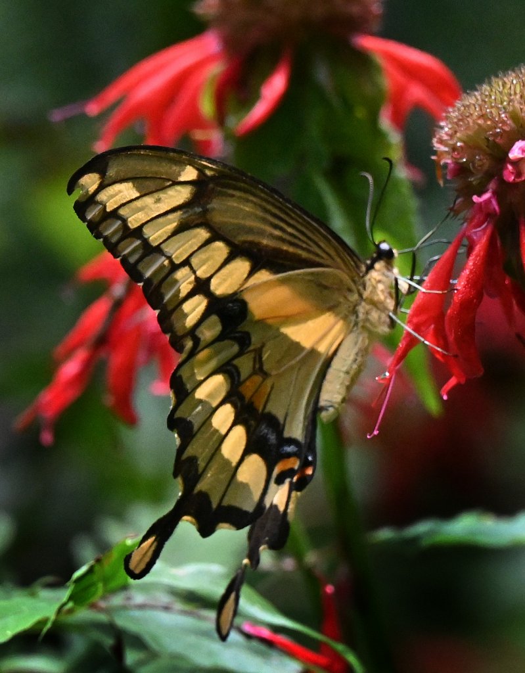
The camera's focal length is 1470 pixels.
> From this vantage point, how far off is the giant swallowtail butterfly near [236, 334] (centimeters)?
21.5 centimetres
